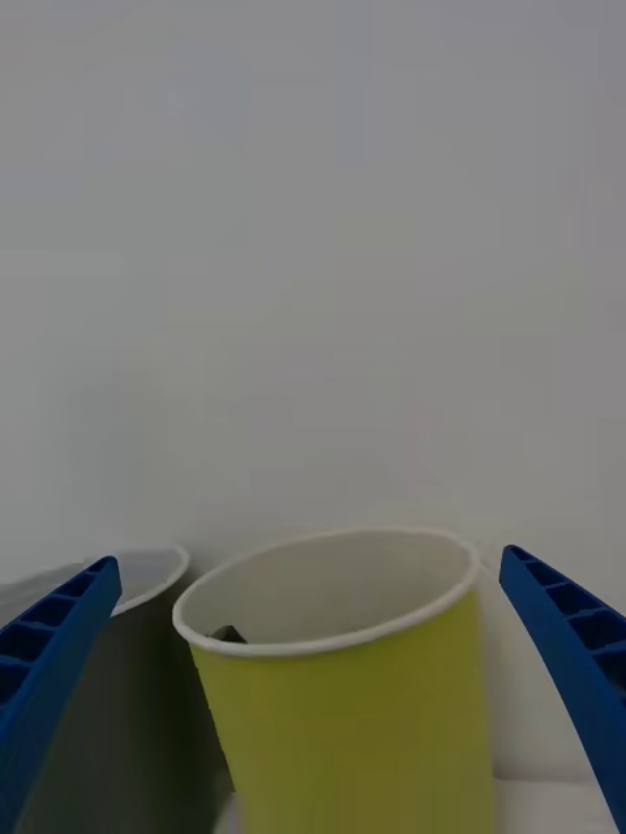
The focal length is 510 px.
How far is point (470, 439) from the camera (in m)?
0.406
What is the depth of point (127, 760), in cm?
37.1
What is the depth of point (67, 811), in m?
0.356
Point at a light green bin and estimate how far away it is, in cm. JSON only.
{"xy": [351, 676], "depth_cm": 25.8}
